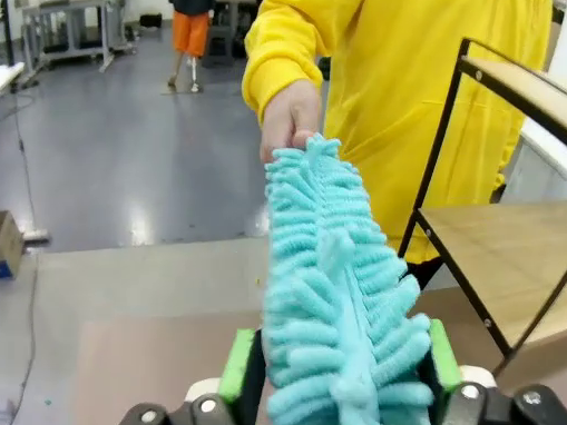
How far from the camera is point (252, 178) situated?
8.388ft

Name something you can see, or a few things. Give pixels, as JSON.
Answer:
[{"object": "duster", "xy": [331, 307]}]

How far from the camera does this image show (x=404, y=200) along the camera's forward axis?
2.228 ft

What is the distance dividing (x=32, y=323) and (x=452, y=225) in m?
1.769

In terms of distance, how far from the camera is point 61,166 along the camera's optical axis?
259.2 centimetres

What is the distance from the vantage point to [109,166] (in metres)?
2.621

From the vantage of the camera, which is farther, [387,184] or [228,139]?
[228,139]

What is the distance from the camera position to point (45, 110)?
3.399 m

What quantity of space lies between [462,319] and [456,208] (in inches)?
6.84

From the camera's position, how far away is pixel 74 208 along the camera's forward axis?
2218 mm

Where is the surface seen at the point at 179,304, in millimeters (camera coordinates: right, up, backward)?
(-458, -396, -1689)

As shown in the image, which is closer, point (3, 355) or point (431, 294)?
point (431, 294)

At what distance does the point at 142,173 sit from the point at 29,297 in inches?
46.20

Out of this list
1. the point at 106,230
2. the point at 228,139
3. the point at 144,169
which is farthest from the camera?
the point at 228,139

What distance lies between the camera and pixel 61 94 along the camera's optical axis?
3761 mm

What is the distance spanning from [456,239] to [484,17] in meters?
0.372

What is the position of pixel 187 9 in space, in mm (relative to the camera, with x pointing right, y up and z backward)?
(-888, 1834, -3259)

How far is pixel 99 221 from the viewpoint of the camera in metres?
2.124
